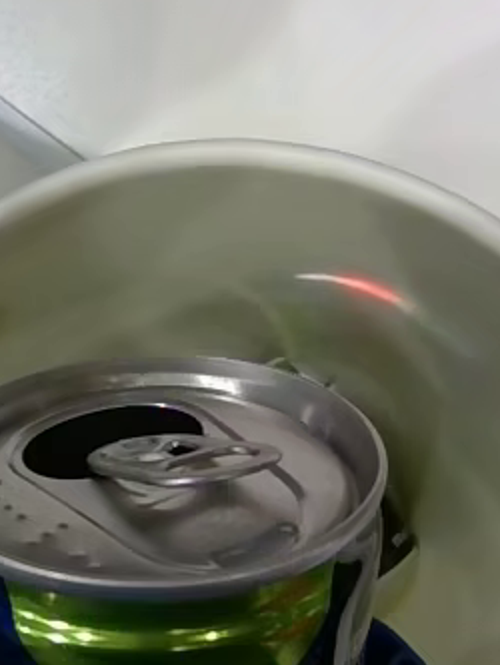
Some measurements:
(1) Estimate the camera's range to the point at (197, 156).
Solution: 18.5 cm
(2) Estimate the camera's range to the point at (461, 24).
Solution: 44.4 cm
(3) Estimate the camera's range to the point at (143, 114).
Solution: 43.7 cm
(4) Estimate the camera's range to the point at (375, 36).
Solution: 44.4 cm
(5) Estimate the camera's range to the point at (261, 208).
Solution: 20.9 cm
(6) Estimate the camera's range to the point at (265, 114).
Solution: 43.7 cm
